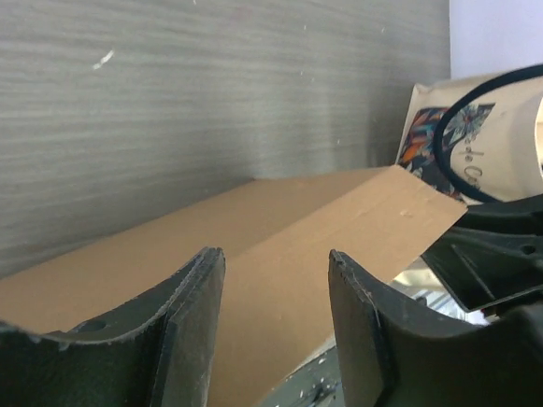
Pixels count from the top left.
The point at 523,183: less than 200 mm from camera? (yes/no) No.
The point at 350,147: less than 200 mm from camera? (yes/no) No.
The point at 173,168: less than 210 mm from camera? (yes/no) No.
